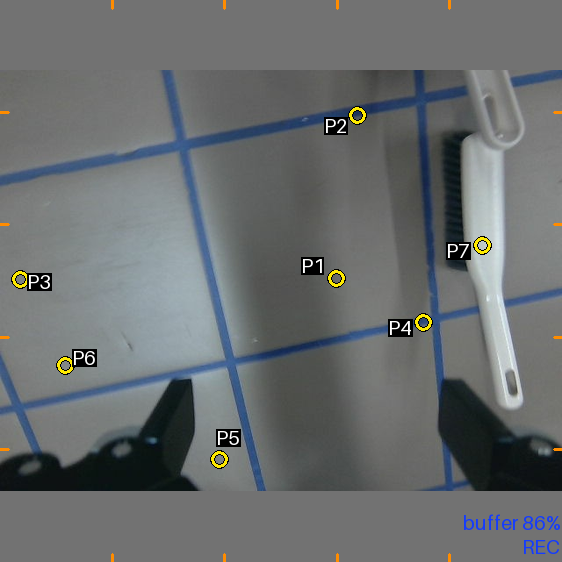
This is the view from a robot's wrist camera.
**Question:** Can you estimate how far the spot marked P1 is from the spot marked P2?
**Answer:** Just about 168 mm.

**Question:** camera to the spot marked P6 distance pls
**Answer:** The camera is 443 mm from the spot marked P6.

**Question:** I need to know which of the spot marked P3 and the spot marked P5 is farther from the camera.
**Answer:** The spot marked P5 sits farther back.

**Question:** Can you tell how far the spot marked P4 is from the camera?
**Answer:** 474 mm.

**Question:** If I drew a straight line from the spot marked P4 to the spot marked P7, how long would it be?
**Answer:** approx 116 mm

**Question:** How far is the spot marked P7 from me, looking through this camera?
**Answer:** 398 mm from the camera.

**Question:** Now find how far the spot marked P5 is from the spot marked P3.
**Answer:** The distance is about 298 mm.

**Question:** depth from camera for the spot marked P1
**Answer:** Its depth is about 450 mm.

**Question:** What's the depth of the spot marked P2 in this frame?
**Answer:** Estimated at 409 mm.

